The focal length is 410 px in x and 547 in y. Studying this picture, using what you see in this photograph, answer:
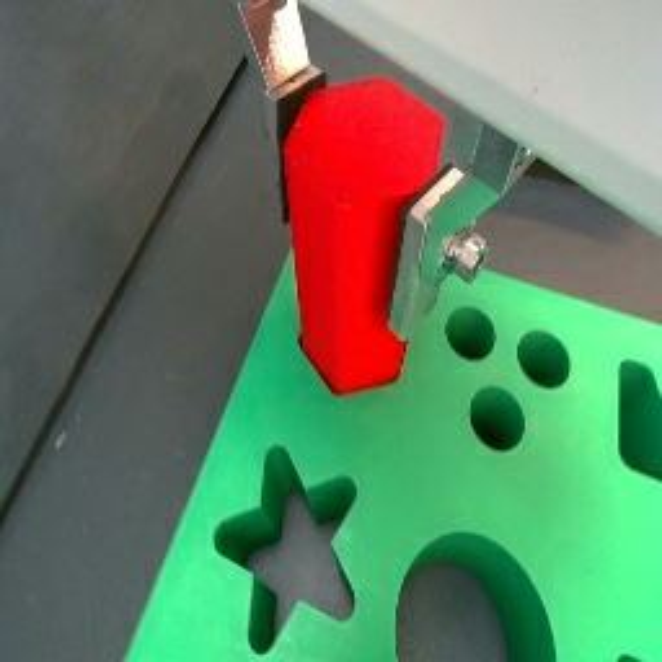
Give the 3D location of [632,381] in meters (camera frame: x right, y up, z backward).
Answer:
(0.141, -0.016, -0.183)

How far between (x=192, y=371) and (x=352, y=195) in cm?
16.8

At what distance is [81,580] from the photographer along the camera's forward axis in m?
0.205

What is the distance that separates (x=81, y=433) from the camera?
0.780 ft

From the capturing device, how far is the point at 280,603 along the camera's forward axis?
0.190 m

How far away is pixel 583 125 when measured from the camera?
6.0cm

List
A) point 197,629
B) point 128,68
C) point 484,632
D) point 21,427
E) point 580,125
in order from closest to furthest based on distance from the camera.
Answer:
point 580,125 → point 197,629 → point 484,632 → point 21,427 → point 128,68

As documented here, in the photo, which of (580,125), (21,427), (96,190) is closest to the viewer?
(580,125)

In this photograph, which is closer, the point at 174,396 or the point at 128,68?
the point at 174,396

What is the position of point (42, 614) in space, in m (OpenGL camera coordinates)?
(-0.140, -0.105, -0.200)

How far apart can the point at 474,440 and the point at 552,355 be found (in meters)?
0.056

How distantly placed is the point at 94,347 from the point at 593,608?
0.279 metres

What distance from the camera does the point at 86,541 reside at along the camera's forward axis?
0.697 ft

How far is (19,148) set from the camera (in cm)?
24.1

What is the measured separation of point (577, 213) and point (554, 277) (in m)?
0.049

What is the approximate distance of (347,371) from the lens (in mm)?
164

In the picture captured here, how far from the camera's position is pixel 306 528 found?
20.3 cm

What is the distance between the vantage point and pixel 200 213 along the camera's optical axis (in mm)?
302

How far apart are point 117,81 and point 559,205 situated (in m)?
0.318

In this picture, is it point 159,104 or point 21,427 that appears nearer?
point 21,427

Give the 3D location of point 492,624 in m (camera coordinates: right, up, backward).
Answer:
(0.077, -0.099, -0.182)

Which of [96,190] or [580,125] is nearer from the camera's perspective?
[580,125]
